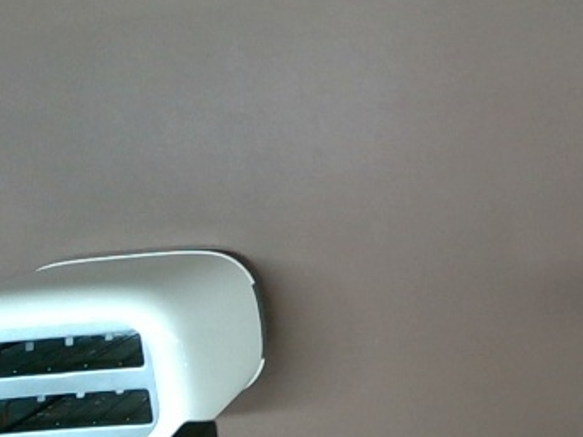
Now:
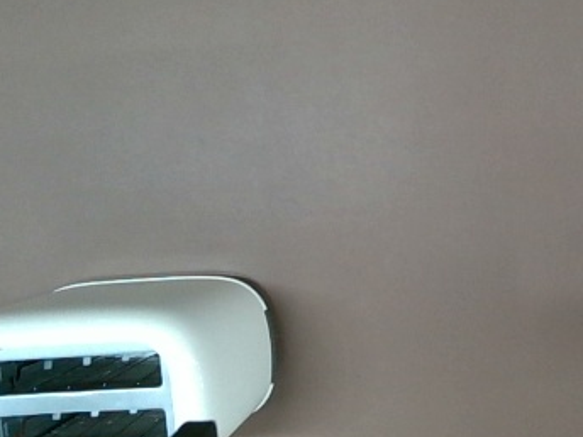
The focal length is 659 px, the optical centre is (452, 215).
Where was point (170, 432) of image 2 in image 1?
[156, 414]
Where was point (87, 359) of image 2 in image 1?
[69, 340]
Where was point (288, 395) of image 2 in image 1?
[280, 370]
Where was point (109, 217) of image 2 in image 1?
[88, 193]
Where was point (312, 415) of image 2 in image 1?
[306, 390]
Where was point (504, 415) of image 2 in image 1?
[501, 385]
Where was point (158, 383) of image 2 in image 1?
[140, 363]
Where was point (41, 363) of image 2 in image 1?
[22, 345]
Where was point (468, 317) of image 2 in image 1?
[462, 286]
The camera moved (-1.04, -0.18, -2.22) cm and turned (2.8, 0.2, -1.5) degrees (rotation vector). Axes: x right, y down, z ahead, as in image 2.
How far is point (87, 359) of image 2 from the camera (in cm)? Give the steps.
Match in image 1: (69, 340)
Lens distortion: small
Corrected for the turn = (69, 340) rotated by (-2.8, -0.2, 1.5) degrees = (58, 364)
Disparity in x = 58 - 87 = -29 px
Pixels from centre = 58 - 452 = -394 px
Depth = (focal length × move right - pixels from centre × move ahead) / disparity = (659 × (-1.04) - (-394) × (-2.22)) / (-29) = (-685.36 - 874.68) / (-29) = -1560.04 / (-29) = 53.8 cm
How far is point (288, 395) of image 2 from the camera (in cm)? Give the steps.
Match in image 1: (280, 370)
Lens distortion: small
Corrected for the turn = (280, 370) rotated by (-2.8, -0.2, 1.5) degrees = (271, 400)
Disparity in x = 271 - 288 = -17 px
Pixels from centre = 271 - 452 = -181 px
Depth = (focal length × move right - pixels from centre × move ahead) / disparity = (659 × (-1.04) - (-181) × (-2.22)) / (-17) = (-685.36 - 401.82) / (-17) = -1087.18 / (-17) = 64.0 cm
